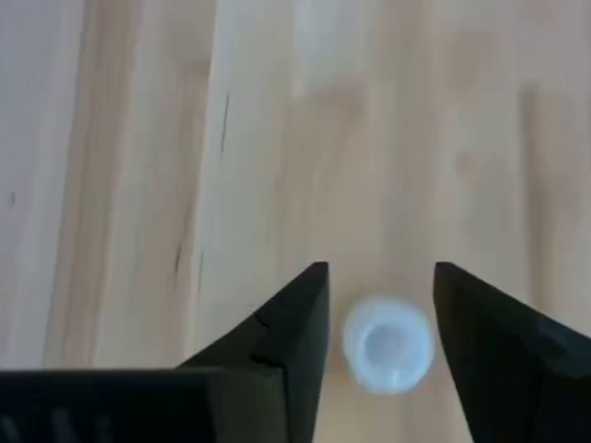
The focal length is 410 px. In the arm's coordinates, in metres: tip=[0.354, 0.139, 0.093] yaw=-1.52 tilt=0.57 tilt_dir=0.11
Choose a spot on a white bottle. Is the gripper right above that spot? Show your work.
White bottle: pixel (387, 328)
Going straight down, the gripper lands at: (383, 293)
Offset right in the picture ≈ 0.001 m
Offset up in the picture ≈ -0.017 m
Picture right, in the arm's axes = (cos(yaw), sin(yaw)) = (cos(-1.52), sin(-1.52)) = (0.051, -0.999)
Picture up, in the arm's axes = (-sin(yaw), cos(yaw)) = (0.999, 0.051)
Move = offset right * picture right + offset up * picture up = 0.001 * (0.051, -0.999) + (-0.017) * (0.999, 0.051) = (-0.017, -0.002) m
Target = tip + move = (0.354, 0.139) + (-0.017, -0.002) = (0.337, 0.137) m
Distance to move = sqrt((-0.017)^2 + (-0.002)^2) = 0.017 m
Lined up (within 0.02 m)? 0.017 < 0.02, so yes
